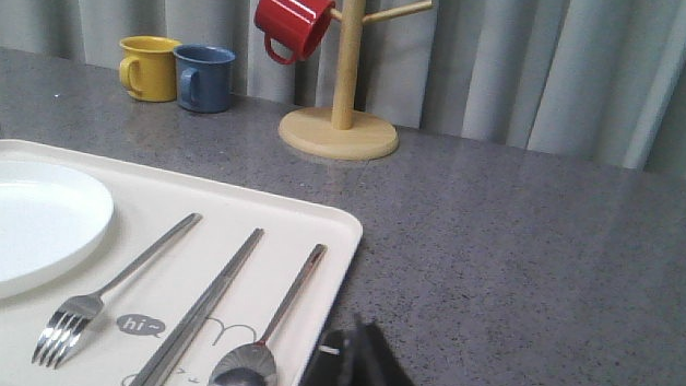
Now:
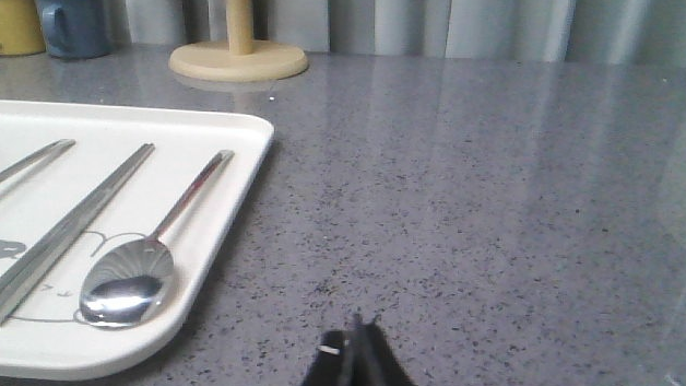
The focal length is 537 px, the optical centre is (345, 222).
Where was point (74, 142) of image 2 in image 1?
[201, 217]
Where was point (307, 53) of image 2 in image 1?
[399, 129]
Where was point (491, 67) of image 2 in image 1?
[569, 167]
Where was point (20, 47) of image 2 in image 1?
[156, 95]
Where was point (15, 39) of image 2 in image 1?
[154, 89]
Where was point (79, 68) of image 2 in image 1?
[203, 125]
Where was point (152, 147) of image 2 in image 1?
[262, 232]
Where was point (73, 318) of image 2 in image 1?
out of view
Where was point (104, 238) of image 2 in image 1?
[222, 327]
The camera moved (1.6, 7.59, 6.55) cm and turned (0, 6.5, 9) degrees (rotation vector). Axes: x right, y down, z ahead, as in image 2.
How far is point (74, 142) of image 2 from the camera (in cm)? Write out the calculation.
Match in image 1: (201, 217)
Lens distortion: small
Without the rotation = (201, 217) rotated by (0, -6.5, -9) degrees = (135, 245)
Disparity in y = 245 − 142 = 103 px
Pixels from centre = 245 − 222 = 23 px
Depth = (focal length × move down − pixels from centre × move ahead) ÷ disparity = (537 × 7.59 − 23 × 6.55) ÷ 103 = (4075.83 − 150.65) ÷ 103 = 3925.18 ÷ 103 = 38.1 cm
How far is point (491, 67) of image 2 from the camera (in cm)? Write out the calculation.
Match in image 1: (569, 167)
Lens distortion: small
Without the rotation = (569, 167) rotated by (0, -6.5, -9) degrees = (490, 141)
Disparity in y = 141 − 67 = 74 px
Pixels from centre = 141 − 222 = -81 px
Depth = (focal length × move down − pixels from centre × move ahead) ÷ disparity = (537 × 7.59 − (-81) × 6.55) ÷ 74 = (4075.83 − (-530.55)) ÷ 74 = 4606.38 ÷ 74 = 62.2 cm
